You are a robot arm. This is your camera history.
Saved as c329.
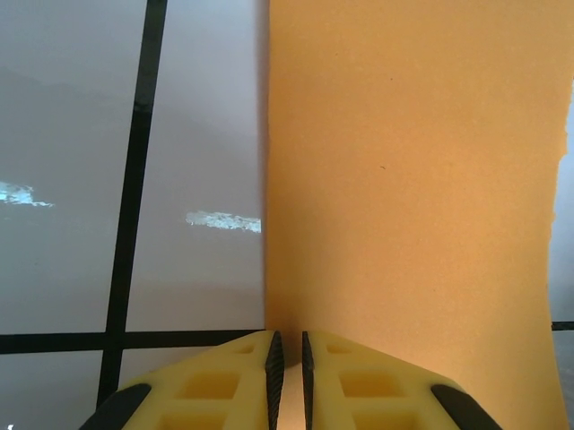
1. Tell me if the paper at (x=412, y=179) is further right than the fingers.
yes
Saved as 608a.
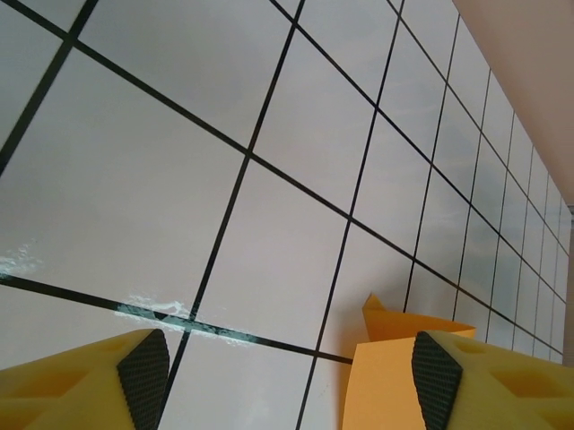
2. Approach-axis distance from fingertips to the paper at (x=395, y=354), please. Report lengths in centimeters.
about 11.1 cm
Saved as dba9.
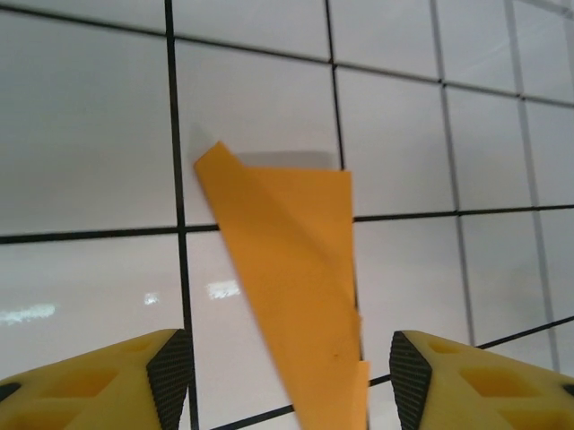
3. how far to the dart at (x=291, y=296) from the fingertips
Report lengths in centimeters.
about 10.3 cm
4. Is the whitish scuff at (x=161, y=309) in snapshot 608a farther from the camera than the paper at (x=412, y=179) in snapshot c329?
yes
